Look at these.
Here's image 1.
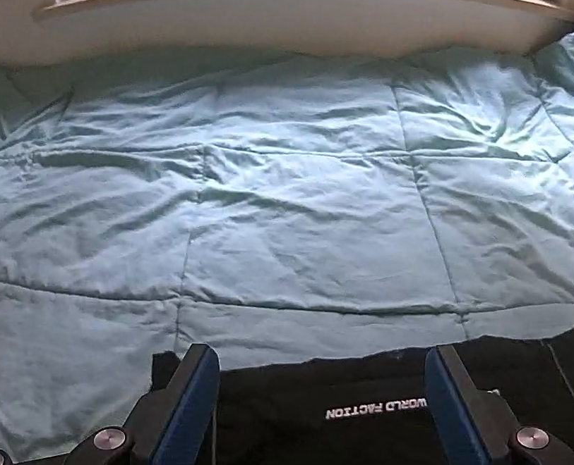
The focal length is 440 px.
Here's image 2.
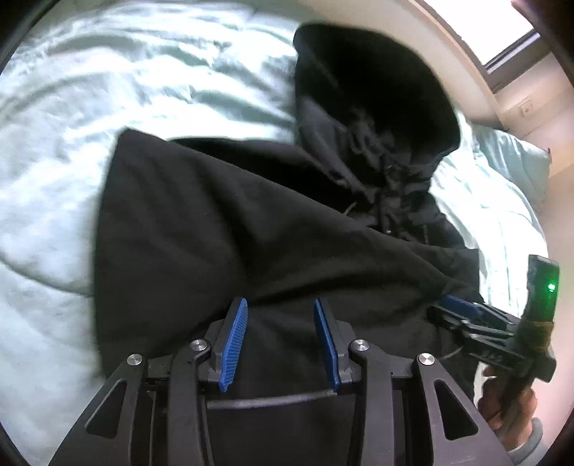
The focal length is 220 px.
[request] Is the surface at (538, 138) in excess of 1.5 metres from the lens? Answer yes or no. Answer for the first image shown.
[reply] no
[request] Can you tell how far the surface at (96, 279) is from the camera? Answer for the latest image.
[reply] 0.087 metres
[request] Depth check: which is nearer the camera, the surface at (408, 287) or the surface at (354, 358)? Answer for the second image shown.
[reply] the surface at (354, 358)
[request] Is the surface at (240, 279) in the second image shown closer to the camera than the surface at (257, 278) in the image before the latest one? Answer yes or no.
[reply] yes
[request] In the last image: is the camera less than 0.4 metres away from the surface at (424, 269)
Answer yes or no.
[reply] yes
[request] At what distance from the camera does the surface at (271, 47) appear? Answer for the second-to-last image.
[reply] 0.999 metres
